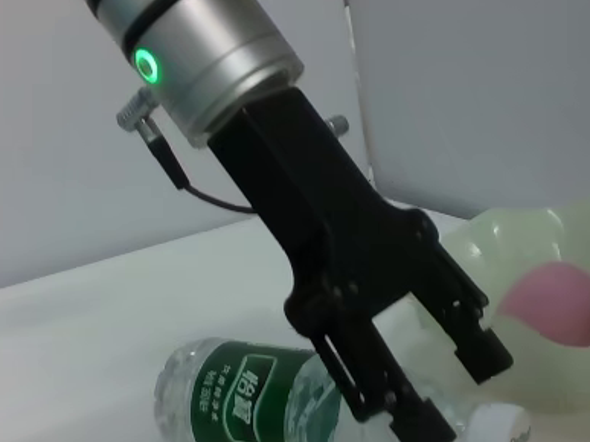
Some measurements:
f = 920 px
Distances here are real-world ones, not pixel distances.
[INFO] the spot at pixel (555, 48) / the spot at pixel (494, 151) distance: 120 mm
[INFO] depth of the spot at pixel (494, 151): 756 mm
[INFO] the spot at pixel (34, 291) camera distance: 798 mm
[INFO] further back: the spot at pixel (573, 174) or the spot at pixel (217, 93): The spot at pixel (573, 174)
[INFO] the spot at pixel (285, 140) observed depth: 323 mm
[INFO] farther target (the spot at pixel (555, 48), the spot at pixel (255, 63)): The spot at pixel (555, 48)
[INFO] est. distance the spot at pixel (573, 174) to the spot at pixel (217, 93): 416 mm
